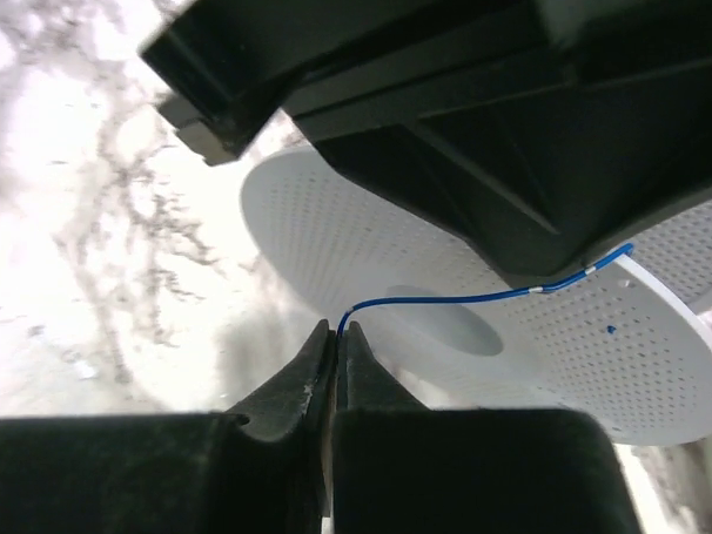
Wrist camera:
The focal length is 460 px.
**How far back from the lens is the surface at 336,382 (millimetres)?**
98 mm

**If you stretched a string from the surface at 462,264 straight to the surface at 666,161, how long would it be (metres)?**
0.079 m

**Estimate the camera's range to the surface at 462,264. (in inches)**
5.6 in

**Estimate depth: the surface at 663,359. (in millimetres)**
126 mm

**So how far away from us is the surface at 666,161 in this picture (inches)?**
2.6 in

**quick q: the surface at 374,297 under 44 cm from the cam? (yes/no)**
yes

